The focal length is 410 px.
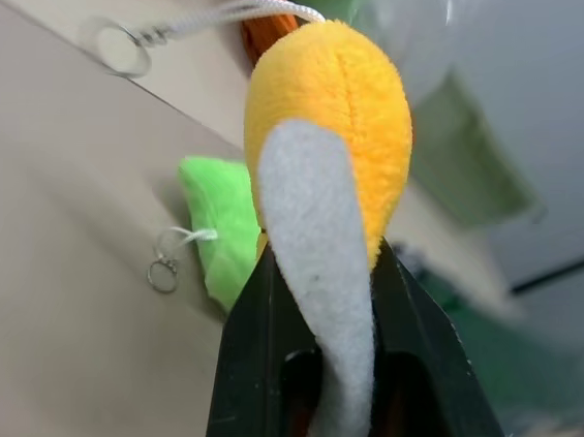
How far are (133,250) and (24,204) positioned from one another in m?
0.047

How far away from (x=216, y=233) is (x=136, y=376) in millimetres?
65

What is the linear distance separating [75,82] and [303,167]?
18.8 centimetres

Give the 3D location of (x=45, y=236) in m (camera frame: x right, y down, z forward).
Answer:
(-0.095, 0.007, 0.153)

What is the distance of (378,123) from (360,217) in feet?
0.060

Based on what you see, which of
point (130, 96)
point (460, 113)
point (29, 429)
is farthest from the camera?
point (460, 113)

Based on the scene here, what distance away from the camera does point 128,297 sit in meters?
0.167

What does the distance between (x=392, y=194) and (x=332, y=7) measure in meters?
0.316

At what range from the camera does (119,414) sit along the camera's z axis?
5.60 inches

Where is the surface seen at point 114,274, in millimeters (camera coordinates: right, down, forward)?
(-74, 23, 167)

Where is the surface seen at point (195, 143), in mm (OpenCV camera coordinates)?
(-60, -48, 254)

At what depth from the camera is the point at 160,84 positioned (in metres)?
0.255

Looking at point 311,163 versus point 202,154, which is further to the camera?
point 202,154

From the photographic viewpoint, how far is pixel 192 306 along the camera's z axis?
0.618 ft

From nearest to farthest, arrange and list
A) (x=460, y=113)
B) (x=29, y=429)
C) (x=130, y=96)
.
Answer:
(x=29, y=429) → (x=130, y=96) → (x=460, y=113)

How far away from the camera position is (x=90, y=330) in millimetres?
149

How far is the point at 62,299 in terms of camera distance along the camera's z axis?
14.7cm

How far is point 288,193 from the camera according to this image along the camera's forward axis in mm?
65

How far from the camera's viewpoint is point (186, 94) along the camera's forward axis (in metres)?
0.271

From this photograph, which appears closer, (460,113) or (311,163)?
(311,163)

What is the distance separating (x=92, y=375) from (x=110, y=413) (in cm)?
1.5

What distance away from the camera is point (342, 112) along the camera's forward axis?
70 mm

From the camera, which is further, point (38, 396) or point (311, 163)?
point (38, 396)
